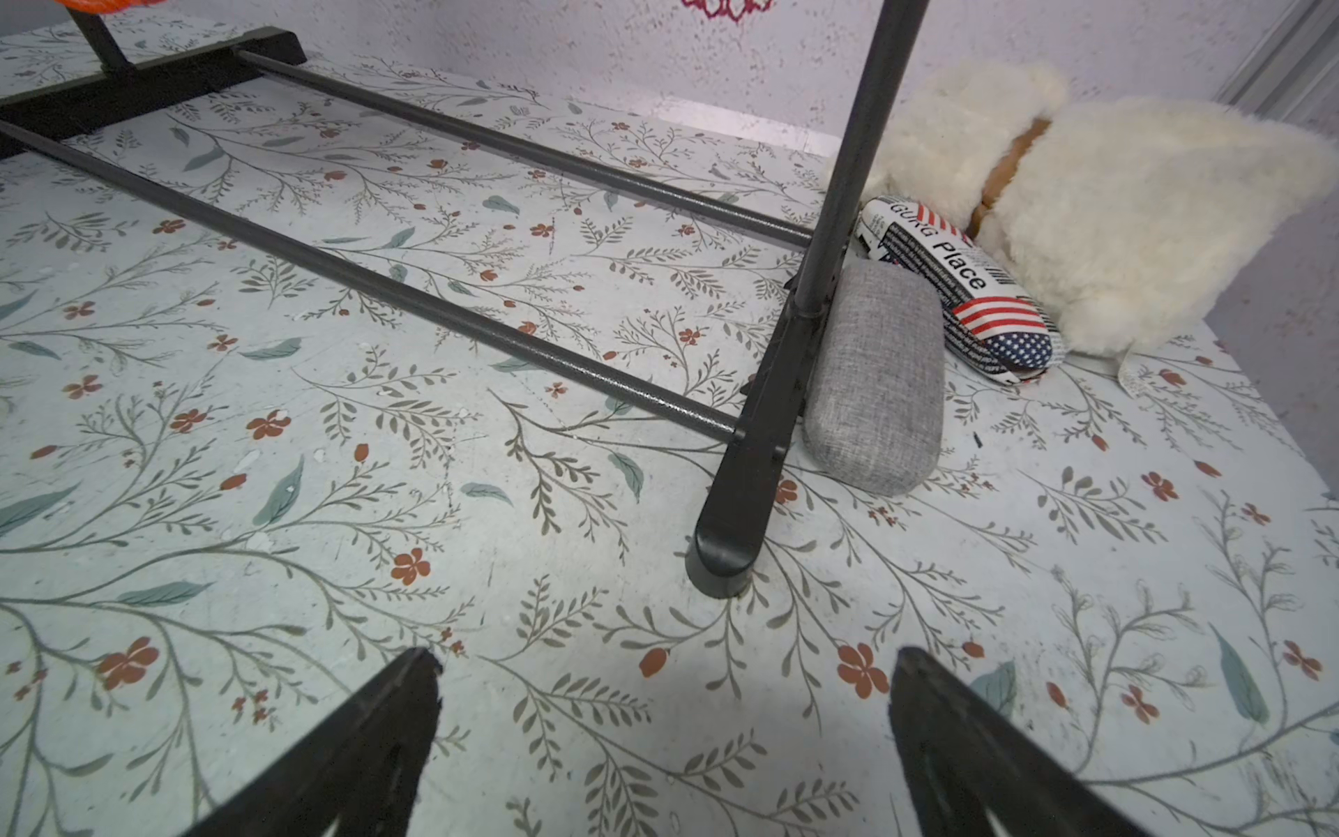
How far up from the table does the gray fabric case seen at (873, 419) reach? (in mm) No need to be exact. 39 mm
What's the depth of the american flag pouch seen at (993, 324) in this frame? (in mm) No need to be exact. 272 mm
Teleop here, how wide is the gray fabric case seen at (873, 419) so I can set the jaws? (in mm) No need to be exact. 62 mm
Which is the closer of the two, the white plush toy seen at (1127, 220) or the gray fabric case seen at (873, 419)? the gray fabric case
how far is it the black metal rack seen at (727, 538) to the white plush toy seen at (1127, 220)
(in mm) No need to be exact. 283 mm
